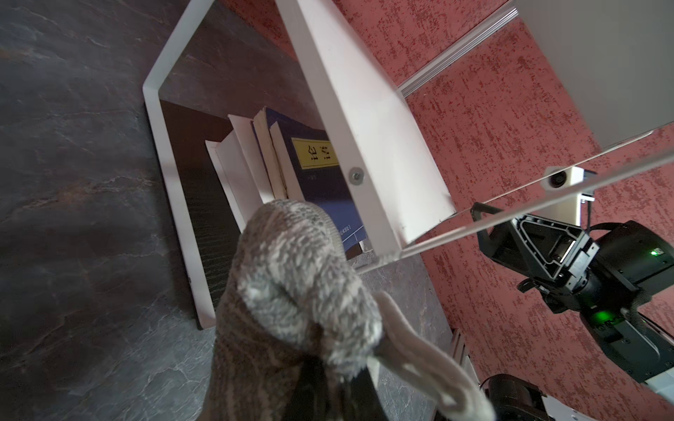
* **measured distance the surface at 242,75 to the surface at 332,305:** 39 centimetres
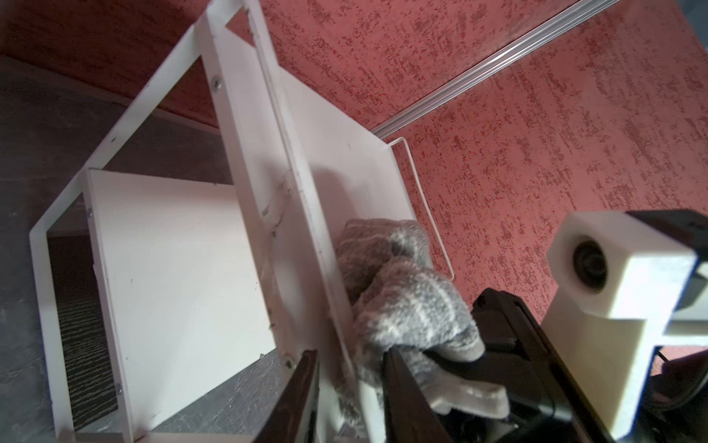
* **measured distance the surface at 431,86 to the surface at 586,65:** 36 centimetres
